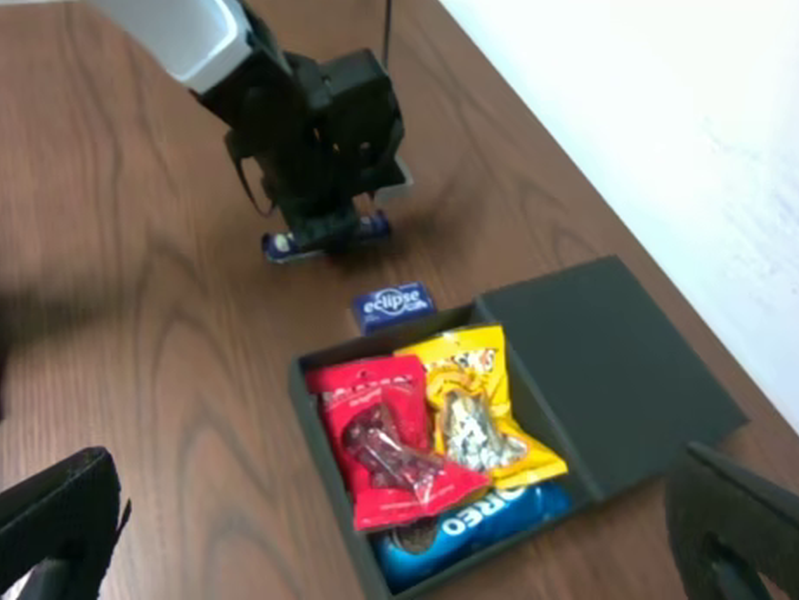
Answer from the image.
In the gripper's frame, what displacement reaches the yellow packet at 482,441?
Right: 0.080 m, then down: 0.240 m, then forward: 0.298 m
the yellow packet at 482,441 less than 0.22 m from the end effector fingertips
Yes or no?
No
